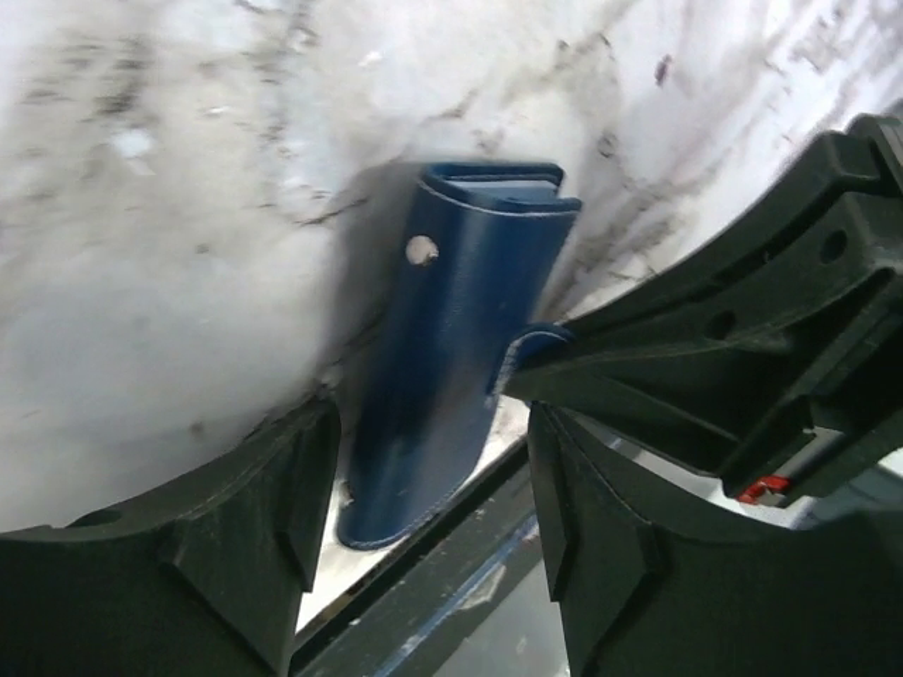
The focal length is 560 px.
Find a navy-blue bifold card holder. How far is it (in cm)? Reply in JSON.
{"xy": [487, 229], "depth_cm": 13.0}
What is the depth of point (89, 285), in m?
0.095
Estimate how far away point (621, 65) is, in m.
0.172
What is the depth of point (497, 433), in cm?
23.4
